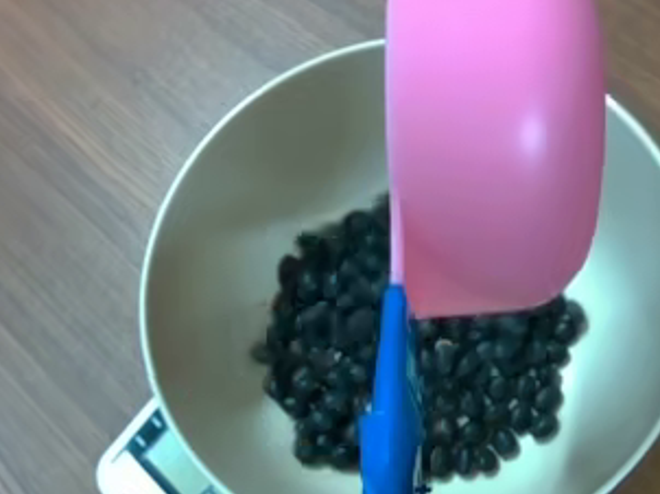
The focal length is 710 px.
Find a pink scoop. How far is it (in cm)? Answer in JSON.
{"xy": [497, 73], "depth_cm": 11.3}
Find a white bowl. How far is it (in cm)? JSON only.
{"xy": [287, 165], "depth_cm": 25.6}
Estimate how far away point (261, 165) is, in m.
0.249
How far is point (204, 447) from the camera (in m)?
0.212
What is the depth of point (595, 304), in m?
0.259
